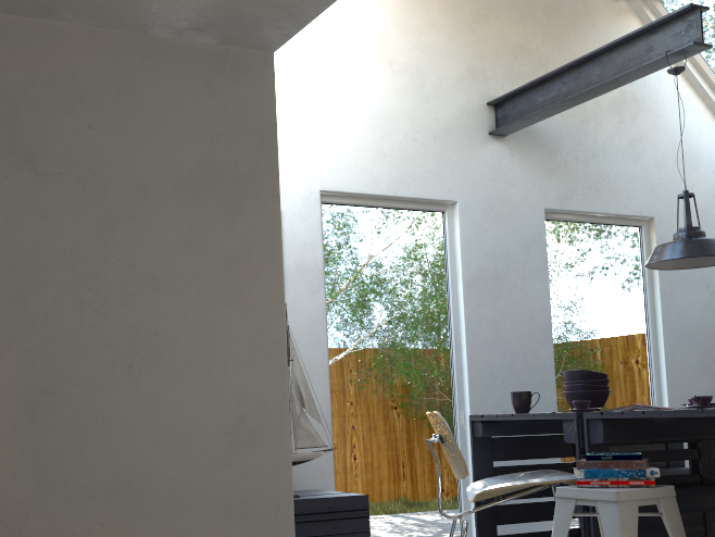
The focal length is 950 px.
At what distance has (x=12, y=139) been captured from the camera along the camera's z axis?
2.96 m

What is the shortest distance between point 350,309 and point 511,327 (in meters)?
1.13

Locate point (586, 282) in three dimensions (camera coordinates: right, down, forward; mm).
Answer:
(1527, 103, 6686)

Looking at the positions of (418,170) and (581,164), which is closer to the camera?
(418,170)

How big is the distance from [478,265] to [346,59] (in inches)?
59.4

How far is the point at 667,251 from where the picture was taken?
4.93 meters

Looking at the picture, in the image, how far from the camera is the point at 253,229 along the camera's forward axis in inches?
132

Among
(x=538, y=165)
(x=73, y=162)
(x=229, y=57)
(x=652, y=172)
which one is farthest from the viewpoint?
(x=652, y=172)

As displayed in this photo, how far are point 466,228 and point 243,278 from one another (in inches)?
120

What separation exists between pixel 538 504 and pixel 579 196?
93.4 inches

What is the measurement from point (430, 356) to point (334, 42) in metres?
1.98

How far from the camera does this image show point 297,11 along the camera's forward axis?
3.18 meters

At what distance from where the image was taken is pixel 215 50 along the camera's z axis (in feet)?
11.1

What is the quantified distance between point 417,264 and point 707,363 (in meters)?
2.43

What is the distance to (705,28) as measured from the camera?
7116 mm

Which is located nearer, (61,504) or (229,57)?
(61,504)

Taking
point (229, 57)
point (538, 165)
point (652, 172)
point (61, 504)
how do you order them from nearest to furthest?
point (61, 504) → point (229, 57) → point (538, 165) → point (652, 172)

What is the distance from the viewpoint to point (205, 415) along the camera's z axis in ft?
10.3

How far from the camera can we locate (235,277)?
10.8ft

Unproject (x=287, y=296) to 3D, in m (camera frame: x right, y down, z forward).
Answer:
(-0.40, 0.16, 5.41)

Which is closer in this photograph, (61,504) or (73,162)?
(61,504)

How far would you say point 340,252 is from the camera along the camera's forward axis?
5744mm

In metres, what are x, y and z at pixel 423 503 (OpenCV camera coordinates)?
(0.38, 1.43, 5.77)
